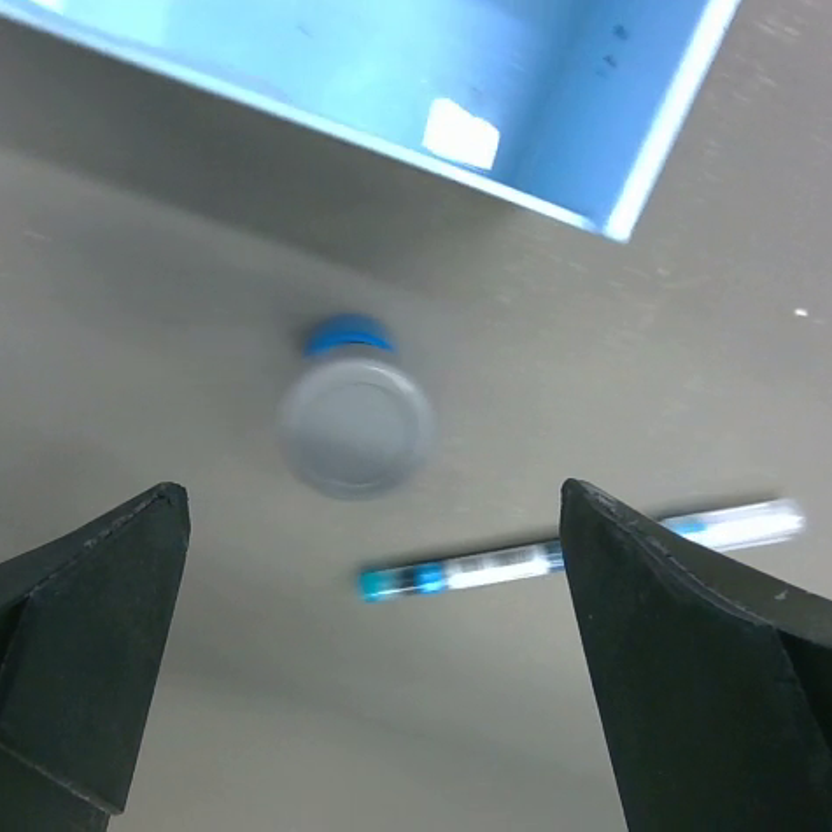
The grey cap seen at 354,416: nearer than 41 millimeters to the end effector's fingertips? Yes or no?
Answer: yes
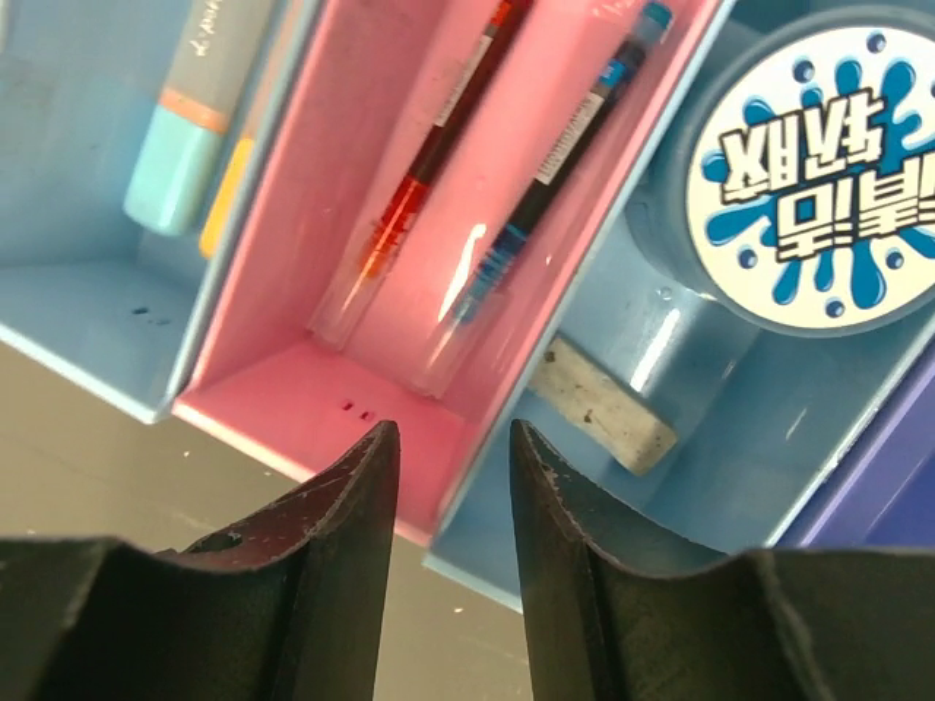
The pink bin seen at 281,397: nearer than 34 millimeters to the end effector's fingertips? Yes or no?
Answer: no
